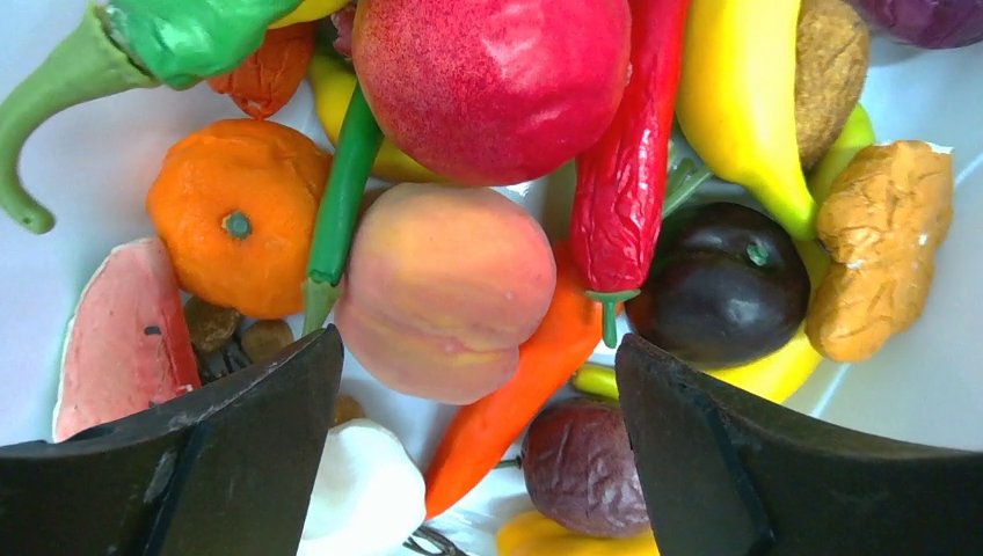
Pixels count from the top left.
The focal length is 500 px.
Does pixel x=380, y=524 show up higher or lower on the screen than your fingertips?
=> In the picture, pixel x=380, y=524 appears lower than the fingertips.
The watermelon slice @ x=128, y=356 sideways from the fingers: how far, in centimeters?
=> Should be 11.3 centimeters to the left.
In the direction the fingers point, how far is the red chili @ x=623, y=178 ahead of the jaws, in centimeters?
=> Close to 4.1 centimeters.
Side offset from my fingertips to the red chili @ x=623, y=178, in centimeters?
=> Estimate: 4.4 centimeters to the right.
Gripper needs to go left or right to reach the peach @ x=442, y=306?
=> Left, no doubt.
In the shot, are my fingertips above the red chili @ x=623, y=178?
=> No.
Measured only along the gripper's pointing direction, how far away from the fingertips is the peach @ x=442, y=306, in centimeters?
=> It's 0.9 centimeters.
